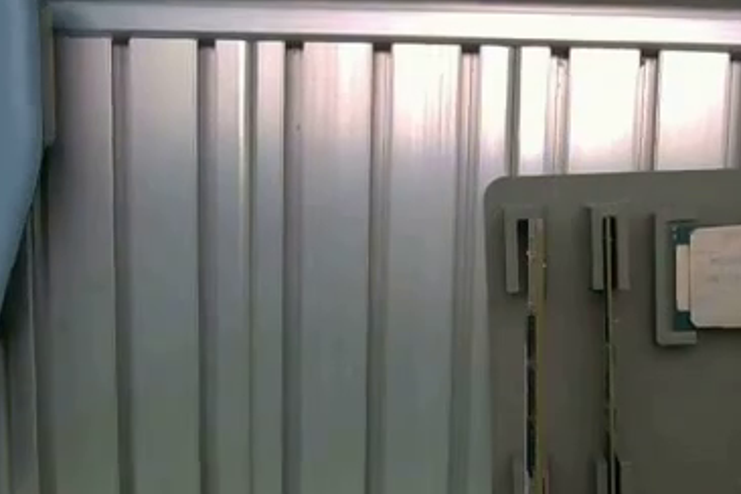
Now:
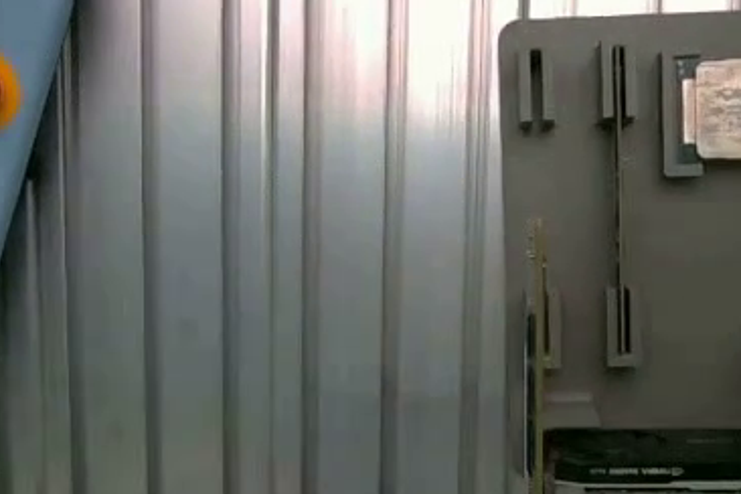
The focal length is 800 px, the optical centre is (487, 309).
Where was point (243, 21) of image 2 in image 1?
[220, 173]
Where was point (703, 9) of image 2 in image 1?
[697, 163]
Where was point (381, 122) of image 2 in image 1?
[364, 270]
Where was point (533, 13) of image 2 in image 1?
[522, 164]
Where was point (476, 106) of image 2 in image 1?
[462, 256]
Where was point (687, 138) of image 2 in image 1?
[680, 306]
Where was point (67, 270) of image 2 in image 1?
[39, 425]
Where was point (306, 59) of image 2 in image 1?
[285, 213]
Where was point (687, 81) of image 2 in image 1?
[681, 248]
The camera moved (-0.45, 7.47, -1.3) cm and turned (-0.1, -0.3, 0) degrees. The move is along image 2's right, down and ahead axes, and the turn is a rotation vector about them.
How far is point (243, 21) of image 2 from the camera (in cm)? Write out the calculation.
Same point in image 1: (220, 173)
Lens distortion: small
Corrected for the turn = (220, 173) rotated by (0.1, 0.3, 0) degrees = (225, 172)
Disparity in y = 172 - 21 = 151 px
Pixels from centre = 172 - 309 = -137 px
Depth = (focal length * move down - pixels from centre * move ahead) / disparity = (800 * 7.47 - (-137) * (-1.3)) / 151 = (5976 - 178.1) / 151 = 5797.9 / 151 = 38.4 cm
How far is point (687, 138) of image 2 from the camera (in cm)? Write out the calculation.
Same point in image 1: (680, 306)
Lens distortion: small
Corrected for the turn = (680, 306) rotated by (0.1, 0.3, 0) degrees = (684, 305)
Disparity in y = 305 - 138 = 167 px
Pixels from centre = 305 - 309 = -4 px
Depth = (focal length * move down - pixels from centre * move ahead) / disparity = (800 * 7.47 - (-4) * (-1.3)) / 167 = (5976 - 5.2) / 167 = 5970.8 / 167 = 35.8 cm
